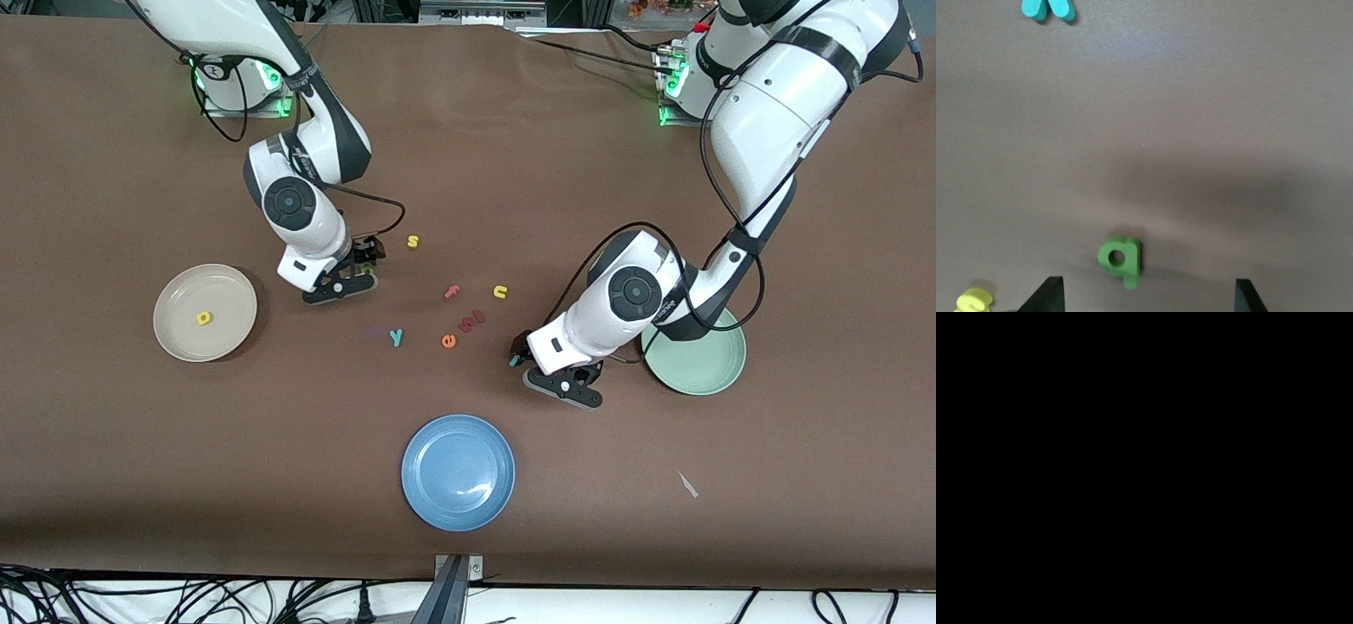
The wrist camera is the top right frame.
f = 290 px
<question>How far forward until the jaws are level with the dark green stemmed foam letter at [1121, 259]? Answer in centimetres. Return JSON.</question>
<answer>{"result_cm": 1.9}</answer>
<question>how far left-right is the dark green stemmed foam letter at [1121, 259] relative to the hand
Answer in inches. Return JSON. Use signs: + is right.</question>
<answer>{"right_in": -0.8}</answer>
